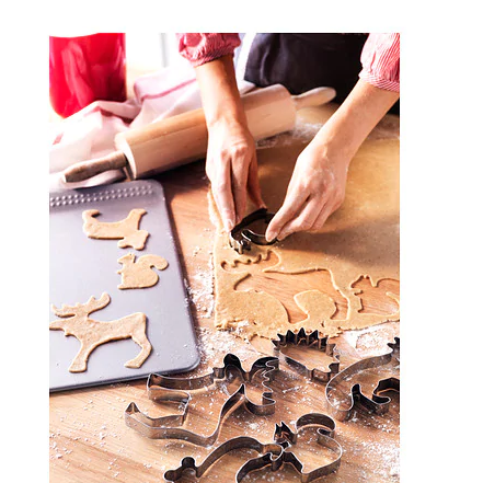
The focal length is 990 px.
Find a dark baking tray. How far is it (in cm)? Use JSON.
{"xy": [101, 277], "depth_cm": 120.4}
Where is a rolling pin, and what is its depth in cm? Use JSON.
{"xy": [193, 135], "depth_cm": 135.1}
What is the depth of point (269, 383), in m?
1.082
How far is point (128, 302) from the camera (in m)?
1.168
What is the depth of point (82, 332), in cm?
112.5
